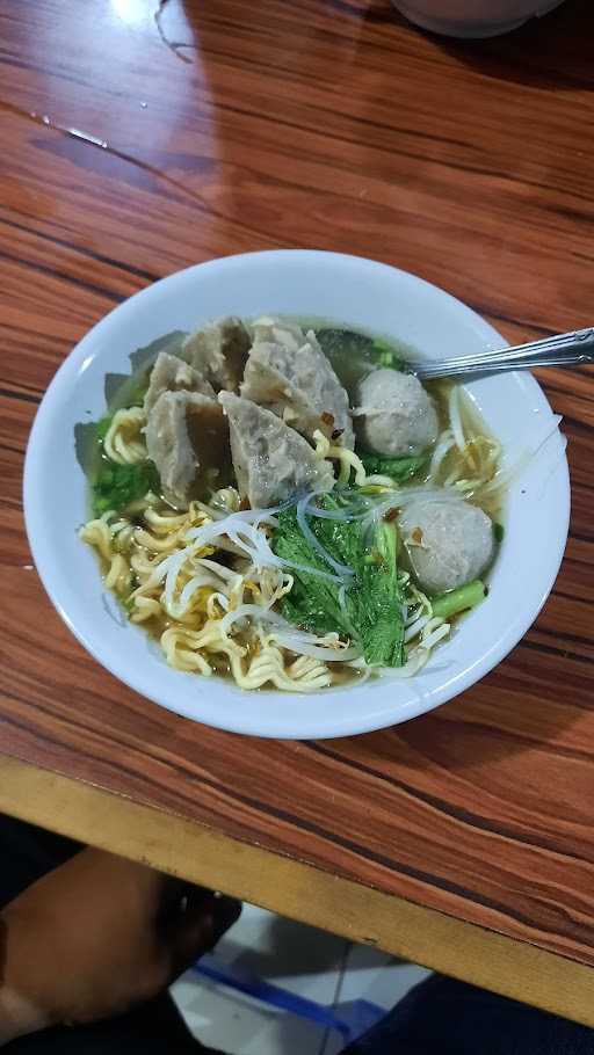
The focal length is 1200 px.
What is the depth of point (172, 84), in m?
0.544
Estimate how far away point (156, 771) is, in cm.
41.5
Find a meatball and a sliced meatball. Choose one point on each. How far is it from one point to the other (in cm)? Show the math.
Meatball: pixel (446, 543), depth ≈ 41.0 cm
Sliced meatball: pixel (270, 455), depth ≈ 41.7 cm
Difference in the image plane ≈ 6.8 cm
Depth difference = 41.7 - 41.0 = 0.7 cm
Total distance = sqrt(difference in the image plane^2 + depth difference^2) = sqrt(6.8^2 + 0.7^2) = 6.8 cm
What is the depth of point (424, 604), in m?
0.413
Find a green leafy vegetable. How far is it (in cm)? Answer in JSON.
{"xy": [359, 590], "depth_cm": 41.7}
